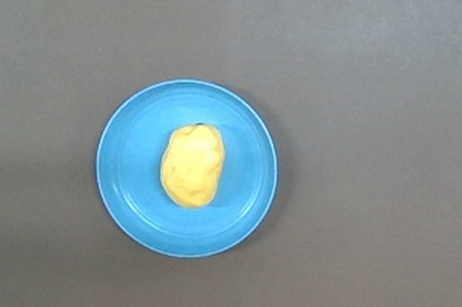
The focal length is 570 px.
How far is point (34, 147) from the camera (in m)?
0.64
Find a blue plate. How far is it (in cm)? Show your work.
Position in the image: (136, 134)
Opposite edges: (97, 168), (277, 168)
Size in the image = 277 - 97 = 180 px
Physical size ≈ 19.8 cm
Depth = focal length · physical size / size in the image = 570 · 19.8 / 180 = 62.7 cm
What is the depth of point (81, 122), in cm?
63.5
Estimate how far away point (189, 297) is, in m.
0.67
